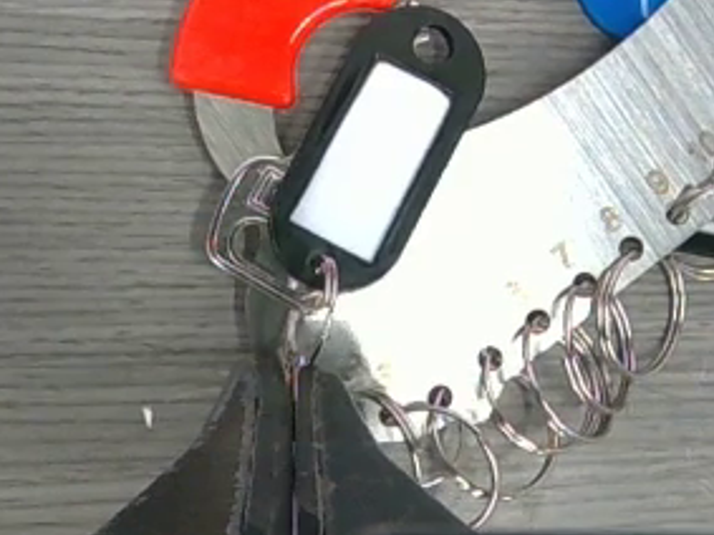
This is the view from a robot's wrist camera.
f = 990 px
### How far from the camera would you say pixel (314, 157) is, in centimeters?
Roughly 15.3 cm

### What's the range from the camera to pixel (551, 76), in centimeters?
Roughly 17.1 cm

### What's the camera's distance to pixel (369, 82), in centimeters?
Roughly 15.5 cm

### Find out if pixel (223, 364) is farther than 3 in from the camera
Yes

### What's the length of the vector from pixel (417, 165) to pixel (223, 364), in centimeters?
Roughly 4.4 cm

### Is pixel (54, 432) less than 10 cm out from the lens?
No

